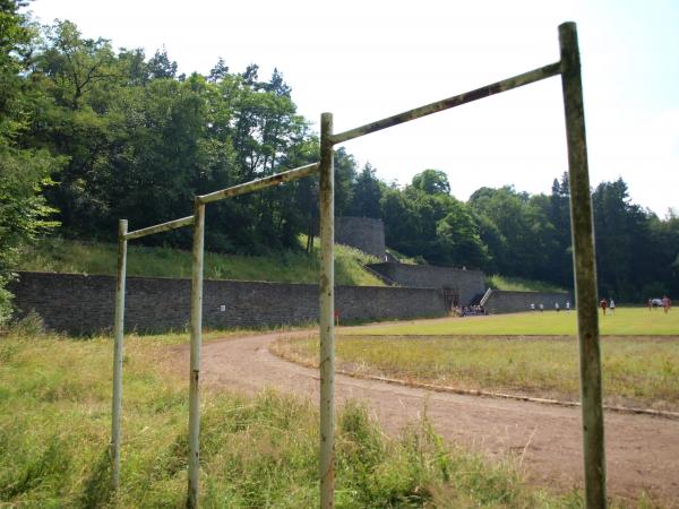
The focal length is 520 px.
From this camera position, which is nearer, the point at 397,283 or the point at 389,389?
the point at 389,389

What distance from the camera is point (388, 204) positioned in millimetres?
70438

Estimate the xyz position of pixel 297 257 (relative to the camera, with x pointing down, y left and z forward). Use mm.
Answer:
(215, 3224, 39219)

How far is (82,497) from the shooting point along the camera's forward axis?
4074 millimetres

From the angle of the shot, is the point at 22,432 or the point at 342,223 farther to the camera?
the point at 342,223

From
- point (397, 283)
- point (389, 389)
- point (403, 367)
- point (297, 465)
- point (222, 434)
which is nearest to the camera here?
point (297, 465)

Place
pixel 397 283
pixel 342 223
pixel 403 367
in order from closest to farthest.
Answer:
pixel 403 367 < pixel 397 283 < pixel 342 223

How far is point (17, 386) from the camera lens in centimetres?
763

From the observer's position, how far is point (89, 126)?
1119 inches

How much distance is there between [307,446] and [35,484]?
2.27 m

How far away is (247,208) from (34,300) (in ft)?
63.9

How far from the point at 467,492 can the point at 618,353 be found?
1135cm

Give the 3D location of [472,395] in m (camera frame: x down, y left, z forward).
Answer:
(2.53, -2.38, 9.26)

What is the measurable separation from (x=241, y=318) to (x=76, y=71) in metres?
18.8

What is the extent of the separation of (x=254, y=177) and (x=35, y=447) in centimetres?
3724

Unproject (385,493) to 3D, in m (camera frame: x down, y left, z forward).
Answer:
(1.91, -0.36, 4.11)

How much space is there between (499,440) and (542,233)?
77.0m

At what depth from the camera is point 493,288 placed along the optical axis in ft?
195

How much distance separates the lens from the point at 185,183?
32.2 metres

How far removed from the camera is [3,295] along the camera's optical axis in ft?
39.0

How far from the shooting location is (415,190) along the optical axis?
79.9m

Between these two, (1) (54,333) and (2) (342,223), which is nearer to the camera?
(1) (54,333)

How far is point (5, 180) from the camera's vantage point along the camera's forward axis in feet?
38.0
